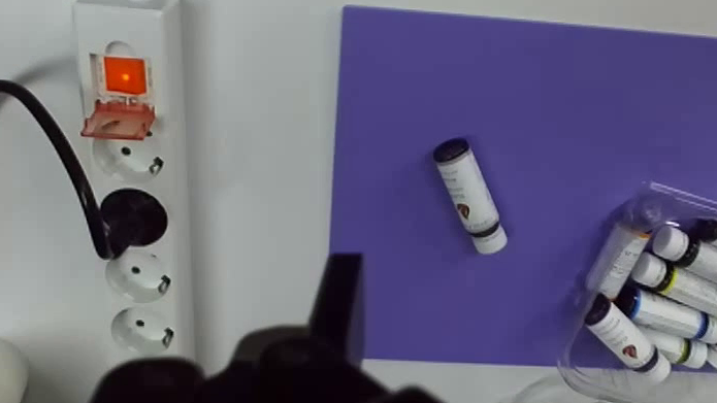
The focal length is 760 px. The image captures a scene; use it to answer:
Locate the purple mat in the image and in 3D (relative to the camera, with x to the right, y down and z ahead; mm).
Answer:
(549, 94), at (122, -69, 473)

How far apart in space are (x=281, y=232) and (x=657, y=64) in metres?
0.27

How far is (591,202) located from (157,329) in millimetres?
309

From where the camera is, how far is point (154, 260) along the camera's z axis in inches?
19.79

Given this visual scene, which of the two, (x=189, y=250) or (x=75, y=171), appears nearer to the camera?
(x=75, y=171)

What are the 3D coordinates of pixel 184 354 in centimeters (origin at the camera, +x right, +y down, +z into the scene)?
(-12.0, 10.6, 54.0)

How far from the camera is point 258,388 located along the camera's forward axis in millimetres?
113

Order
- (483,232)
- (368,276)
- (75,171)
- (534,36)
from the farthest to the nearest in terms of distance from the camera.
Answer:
(368,276) > (483,232) > (534,36) > (75,171)

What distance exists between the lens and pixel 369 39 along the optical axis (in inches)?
18.12

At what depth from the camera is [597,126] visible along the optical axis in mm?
483

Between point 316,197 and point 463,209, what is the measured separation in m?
0.10

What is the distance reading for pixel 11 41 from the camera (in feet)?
1.55

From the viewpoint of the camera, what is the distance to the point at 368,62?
46.7 cm

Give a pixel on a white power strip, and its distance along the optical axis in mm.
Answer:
(136, 176), 468 mm

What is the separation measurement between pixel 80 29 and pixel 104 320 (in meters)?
0.20

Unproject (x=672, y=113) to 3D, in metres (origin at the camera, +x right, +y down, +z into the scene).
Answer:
(0.205, -0.058, 0.478)

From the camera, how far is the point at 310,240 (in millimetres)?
526

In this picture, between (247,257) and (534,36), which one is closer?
(534,36)

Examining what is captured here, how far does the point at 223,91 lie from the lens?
1.573 feet
